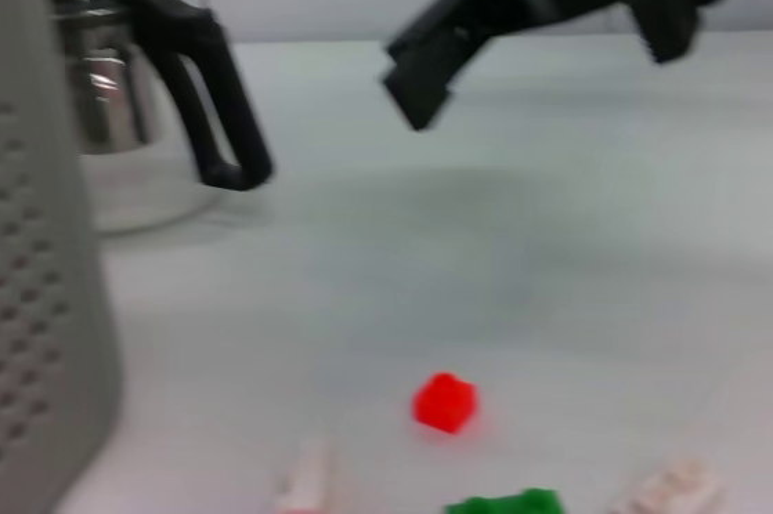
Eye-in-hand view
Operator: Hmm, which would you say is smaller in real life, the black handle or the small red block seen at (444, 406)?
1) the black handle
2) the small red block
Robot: 2) the small red block
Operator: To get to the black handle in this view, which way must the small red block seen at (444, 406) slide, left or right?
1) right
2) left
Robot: 2) left
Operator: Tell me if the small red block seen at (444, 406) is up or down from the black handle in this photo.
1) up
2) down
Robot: 2) down
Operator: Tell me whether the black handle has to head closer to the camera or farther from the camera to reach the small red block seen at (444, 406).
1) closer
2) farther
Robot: 1) closer
